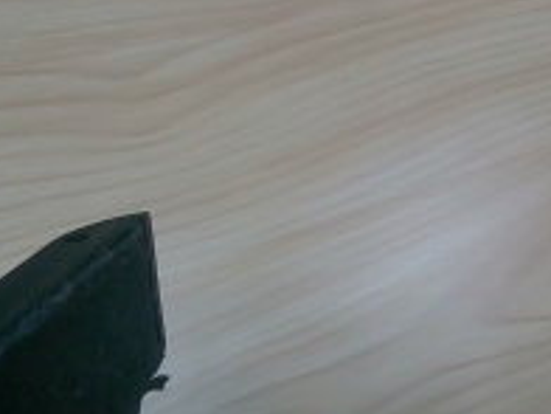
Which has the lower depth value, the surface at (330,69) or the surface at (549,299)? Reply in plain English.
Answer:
From the camera's viewpoint, the closer of the surface at (330,69) and the surface at (549,299) is the surface at (549,299).
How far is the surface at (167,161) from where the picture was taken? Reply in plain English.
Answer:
From where the picture was taken, the surface at (167,161) is about 17.8 centimeters away.
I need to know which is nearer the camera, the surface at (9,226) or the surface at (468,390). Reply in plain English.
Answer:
Of the surface at (9,226) and the surface at (468,390), the camera is closer to the surface at (468,390).
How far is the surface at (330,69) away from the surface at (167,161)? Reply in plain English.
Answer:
The straight-line distance between the surface at (330,69) and the surface at (167,161) is 6.6 centimeters.
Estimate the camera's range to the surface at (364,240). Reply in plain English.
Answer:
The surface at (364,240) appears at a camera distance of 16.3 centimeters.
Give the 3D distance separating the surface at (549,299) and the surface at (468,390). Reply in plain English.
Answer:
A string stretched from the surface at (549,299) to the surface at (468,390) would measure 3.7 centimeters.
